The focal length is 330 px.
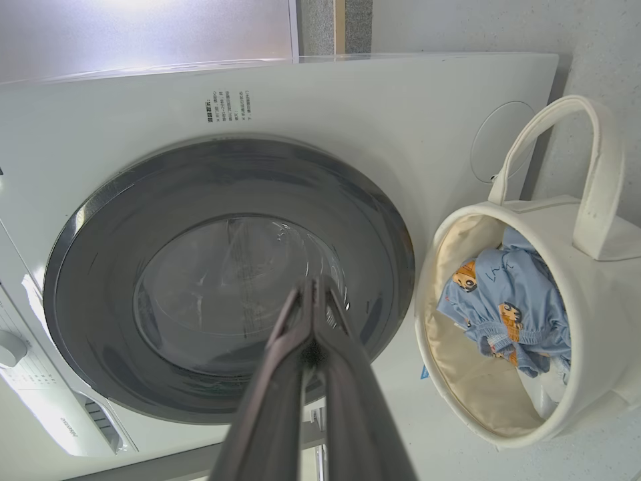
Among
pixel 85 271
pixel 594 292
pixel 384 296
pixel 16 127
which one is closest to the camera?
pixel 594 292

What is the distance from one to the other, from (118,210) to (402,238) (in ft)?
1.054

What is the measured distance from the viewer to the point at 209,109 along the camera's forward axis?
340 millimetres

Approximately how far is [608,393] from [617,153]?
195mm

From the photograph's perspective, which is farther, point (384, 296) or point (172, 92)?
point (384, 296)

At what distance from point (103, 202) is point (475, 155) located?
0.439 metres

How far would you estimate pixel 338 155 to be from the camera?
0.391 metres

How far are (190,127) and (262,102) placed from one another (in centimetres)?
8.2

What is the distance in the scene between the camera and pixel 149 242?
37.9 cm

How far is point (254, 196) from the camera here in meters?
0.367

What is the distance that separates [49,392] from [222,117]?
1.615ft

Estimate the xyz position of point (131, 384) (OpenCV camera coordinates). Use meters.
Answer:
(-0.268, 0.205, 0.455)

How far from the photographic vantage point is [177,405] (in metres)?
0.505

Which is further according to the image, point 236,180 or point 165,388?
point 165,388

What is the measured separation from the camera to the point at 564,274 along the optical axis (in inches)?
10.22

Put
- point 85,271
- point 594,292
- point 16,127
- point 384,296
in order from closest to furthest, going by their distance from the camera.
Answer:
point 594,292, point 16,127, point 85,271, point 384,296

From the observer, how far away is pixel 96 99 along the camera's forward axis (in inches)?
12.42

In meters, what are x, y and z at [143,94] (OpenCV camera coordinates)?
(-0.178, -0.147, 0.322)

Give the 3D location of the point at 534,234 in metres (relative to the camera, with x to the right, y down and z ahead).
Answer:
(0.190, -0.006, 0.291)

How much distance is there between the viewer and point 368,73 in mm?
353

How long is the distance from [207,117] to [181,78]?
0.043m

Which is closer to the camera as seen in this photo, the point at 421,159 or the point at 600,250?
the point at 600,250

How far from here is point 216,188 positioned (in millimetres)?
350
